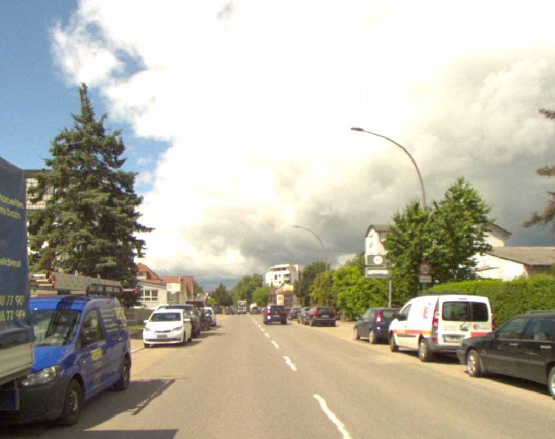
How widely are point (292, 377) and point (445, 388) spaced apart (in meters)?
3.13

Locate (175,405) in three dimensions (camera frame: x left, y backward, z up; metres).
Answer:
(1.75, -7.56, -3.17)

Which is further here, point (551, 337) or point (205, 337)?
point (205, 337)

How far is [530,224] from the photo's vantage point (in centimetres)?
1569

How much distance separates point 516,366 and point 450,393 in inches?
47.4

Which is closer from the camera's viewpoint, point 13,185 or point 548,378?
point 13,185

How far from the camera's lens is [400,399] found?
7896 millimetres

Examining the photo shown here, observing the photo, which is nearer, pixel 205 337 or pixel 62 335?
pixel 62 335

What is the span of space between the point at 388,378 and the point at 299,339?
34.8 ft

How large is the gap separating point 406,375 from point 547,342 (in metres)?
3.35

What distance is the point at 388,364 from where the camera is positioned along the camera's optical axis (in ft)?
42.1

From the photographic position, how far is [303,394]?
828 centimetres

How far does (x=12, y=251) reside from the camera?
4630 millimetres

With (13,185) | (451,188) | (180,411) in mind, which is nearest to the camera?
(13,185)

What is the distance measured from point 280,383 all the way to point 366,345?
9.87m

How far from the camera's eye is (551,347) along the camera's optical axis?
8.13 meters

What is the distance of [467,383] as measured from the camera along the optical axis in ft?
32.2

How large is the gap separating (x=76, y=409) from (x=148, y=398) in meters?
2.40

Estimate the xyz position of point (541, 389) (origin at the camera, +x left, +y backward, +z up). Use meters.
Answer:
(-4.30, -7.74, -2.81)

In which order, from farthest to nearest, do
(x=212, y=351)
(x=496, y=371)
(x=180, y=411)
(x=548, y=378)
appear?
(x=212, y=351) > (x=496, y=371) > (x=548, y=378) > (x=180, y=411)

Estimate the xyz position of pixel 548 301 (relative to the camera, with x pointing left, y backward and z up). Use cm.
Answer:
(-748, -1364, -237)

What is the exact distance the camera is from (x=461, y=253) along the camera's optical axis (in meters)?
22.8

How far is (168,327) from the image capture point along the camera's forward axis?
17.8m
